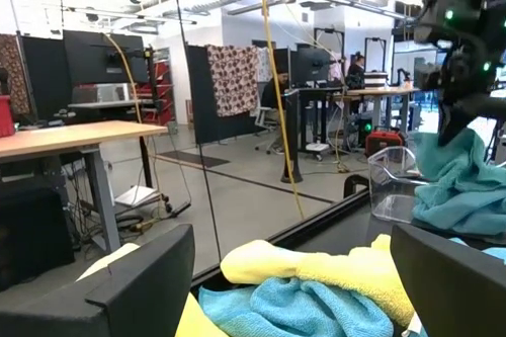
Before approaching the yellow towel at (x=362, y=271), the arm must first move 8.8 centimetres right and 13.4 centimetres down.
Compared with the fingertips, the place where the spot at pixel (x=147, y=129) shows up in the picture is higher.
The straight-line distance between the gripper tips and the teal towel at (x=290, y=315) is 22.9 centimetres.
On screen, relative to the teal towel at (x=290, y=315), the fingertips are higher.
